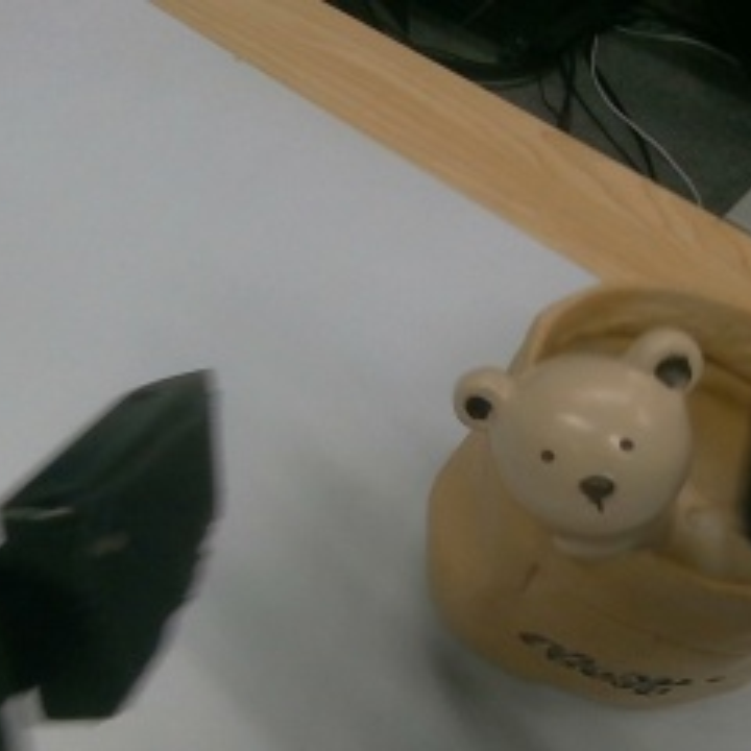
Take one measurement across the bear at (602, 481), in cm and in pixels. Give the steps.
True size: about 2.6 cm
Edges: (573, 354), (619, 552)
Size in the image = sqrt((619 - 573)^2 + (552 - 354)^2) = 203 px
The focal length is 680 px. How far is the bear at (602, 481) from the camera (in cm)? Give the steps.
Depth = focal length * true size / size in the image = 680 * 2.6 / 203 = 8.7 cm
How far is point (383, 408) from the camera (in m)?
0.208
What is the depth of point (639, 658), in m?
0.111
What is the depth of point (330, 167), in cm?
27.3
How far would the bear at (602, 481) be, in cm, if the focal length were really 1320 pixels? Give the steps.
Depth = focal length * true size / size in the image = 1320 * 2.6 / 203 = 16.9 cm
